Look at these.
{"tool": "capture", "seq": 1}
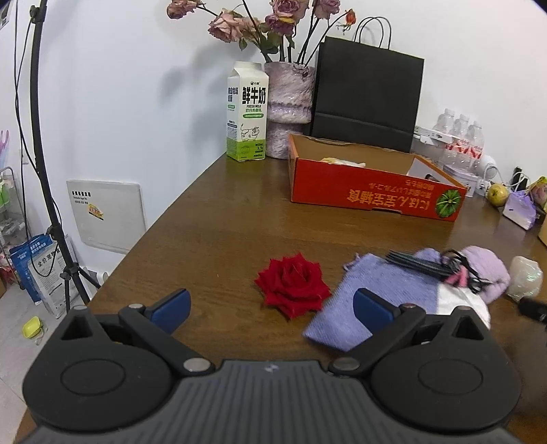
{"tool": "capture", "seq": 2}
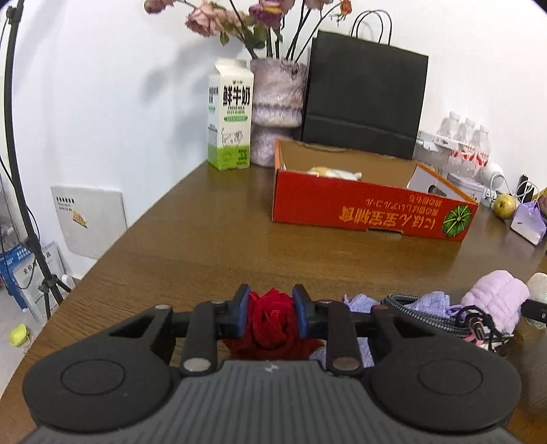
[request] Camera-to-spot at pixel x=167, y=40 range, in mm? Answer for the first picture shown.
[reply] roughly 564 mm
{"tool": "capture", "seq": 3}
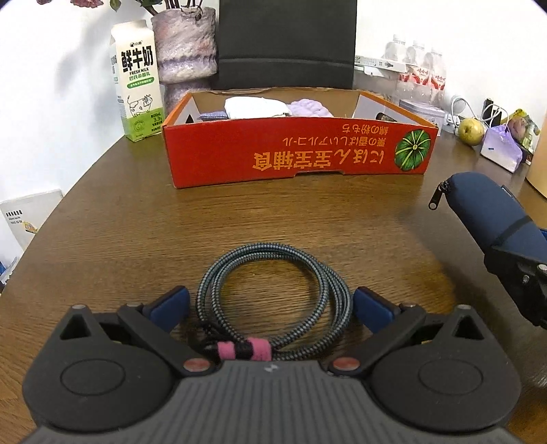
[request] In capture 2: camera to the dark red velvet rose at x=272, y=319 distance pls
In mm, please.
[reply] roughly 115 mm
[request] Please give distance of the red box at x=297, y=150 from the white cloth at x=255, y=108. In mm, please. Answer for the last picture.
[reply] roughly 70 mm
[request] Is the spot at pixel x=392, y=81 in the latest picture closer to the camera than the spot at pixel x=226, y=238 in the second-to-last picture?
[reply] nope
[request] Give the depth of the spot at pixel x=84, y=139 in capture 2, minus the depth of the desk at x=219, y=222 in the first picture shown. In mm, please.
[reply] 335 mm
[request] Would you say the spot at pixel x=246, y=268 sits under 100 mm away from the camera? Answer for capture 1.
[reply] nope
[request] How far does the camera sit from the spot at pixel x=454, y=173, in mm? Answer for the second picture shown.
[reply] roughly 558 mm
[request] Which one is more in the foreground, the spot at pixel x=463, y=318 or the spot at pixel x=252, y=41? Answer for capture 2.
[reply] the spot at pixel x=463, y=318
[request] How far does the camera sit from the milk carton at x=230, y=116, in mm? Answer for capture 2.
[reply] roughly 462 mm
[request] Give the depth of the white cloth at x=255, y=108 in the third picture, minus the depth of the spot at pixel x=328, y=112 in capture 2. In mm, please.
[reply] -228 mm
